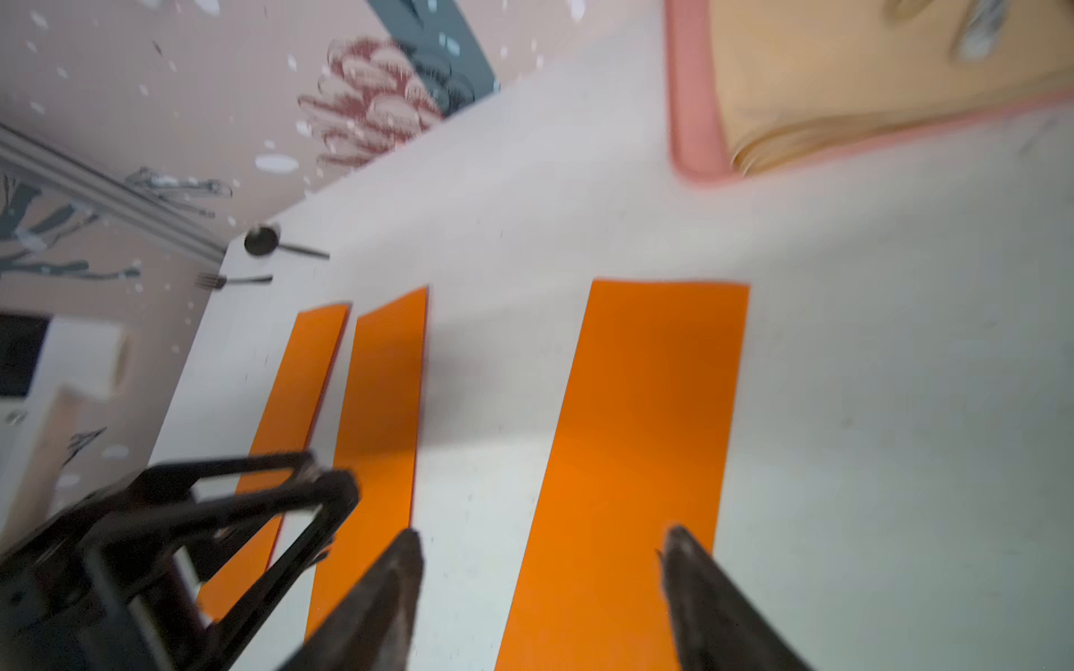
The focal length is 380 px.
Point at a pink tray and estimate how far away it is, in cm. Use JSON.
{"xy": [692, 116], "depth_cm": 29.1}
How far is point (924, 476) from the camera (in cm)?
17.0
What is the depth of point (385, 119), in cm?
50.7
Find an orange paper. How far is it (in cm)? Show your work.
Position in the image: (639, 406)
Opposite edges: (548, 460), (719, 503)
Span in the image = sqrt((719 - 548)**2 + (503 - 460)**2) = 176 px
Real span ~ 10.4 cm
Distance = focal length * real span / span in the image = 380 * 10.4 / 176 = 22.5 cm
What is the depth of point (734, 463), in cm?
20.6
